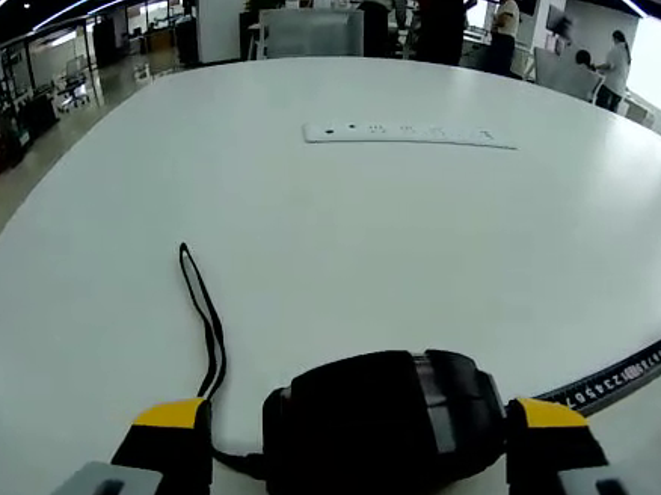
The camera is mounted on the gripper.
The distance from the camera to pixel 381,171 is 31.1 centimetres.
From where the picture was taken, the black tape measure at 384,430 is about 6.6 centimetres away.
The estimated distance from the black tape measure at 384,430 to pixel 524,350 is 14.6 centimetres.
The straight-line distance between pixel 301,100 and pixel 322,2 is 471.1 centimetres.
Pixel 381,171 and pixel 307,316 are 18.2 centimetres apart.
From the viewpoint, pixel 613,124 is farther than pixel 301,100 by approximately 21.5 centimetres.
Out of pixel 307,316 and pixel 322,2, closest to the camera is pixel 307,316.
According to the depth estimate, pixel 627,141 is 58.1 centimetres from the camera.
